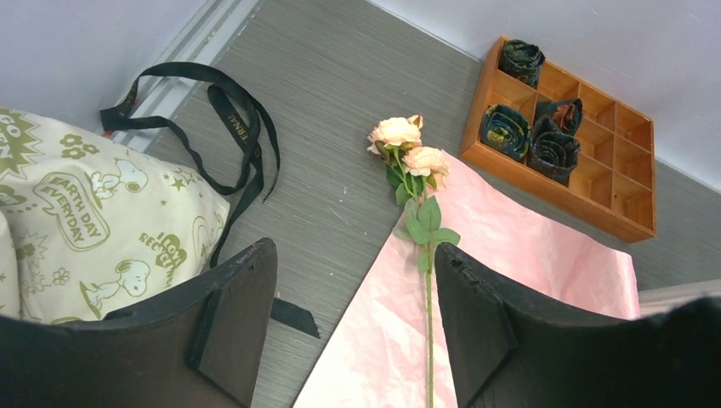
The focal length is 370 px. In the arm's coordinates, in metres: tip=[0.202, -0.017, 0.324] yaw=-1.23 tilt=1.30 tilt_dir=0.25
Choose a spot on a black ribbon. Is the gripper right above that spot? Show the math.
Black ribbon: pixel (293, 316)
Spot straight below the gripper: (275, 325)
Gap right in the image ~ 0.020 m
Gap up in the image ~ 0.011 m
Image right, in the arm's axes = (cos(yaw), sin(yaw)) = (cos(-1.23), sin(-1.23)) = (0.334, -0.942)
Image up, in the arm's axes = (-sin(yaw), cos(yaw)) = (0.942, 0.334)
Move = gap right * image right + gap up * image up = 0.020 * (0.334, -0.942) + 0.011 * (0.942, 0.334) = (0.017, -0.015) m
Target = tip + move = (0.202, -0.017) + (0.017, -0.015) = (0.219, -0.032) m
Length of the move = sqrt(0.017**2 + (-0.015)**2) = 0.023 m
Lined up (within 0.02 m)? 0.023 >= 0.02, so no
